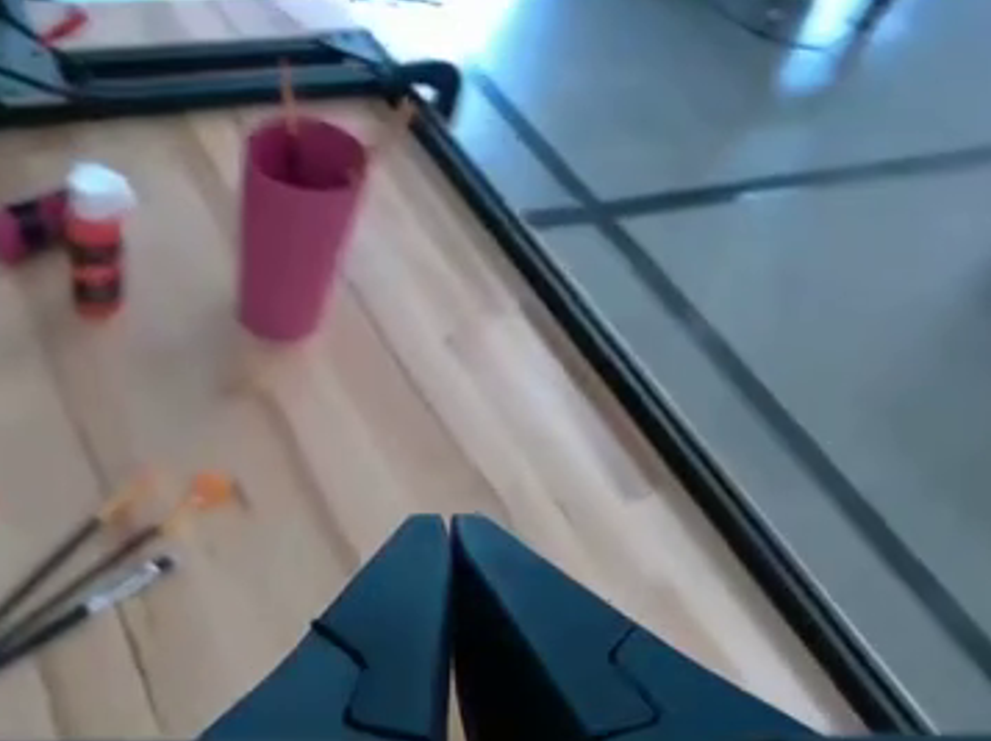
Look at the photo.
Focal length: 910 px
how wide the pink cup at (298, 228) is?
a) 0.127 m
b) 0.066 m
=> b)
How long is the pink cup at (298, 228) from one end to the other?
a) 0.146 m
b) 0.268 m
=> a)
Depth of the pink cup at (298, 228) from the viewer?
a) 0.064 m
b) 0.524 m
c) 0.260 m
d) 0.129 m
=> b)
Range to the red bottle at (92, 242)?
a) 0.535 m
b) 0.085 m
c) 0.290 m
d) 0.157 m
=> a)
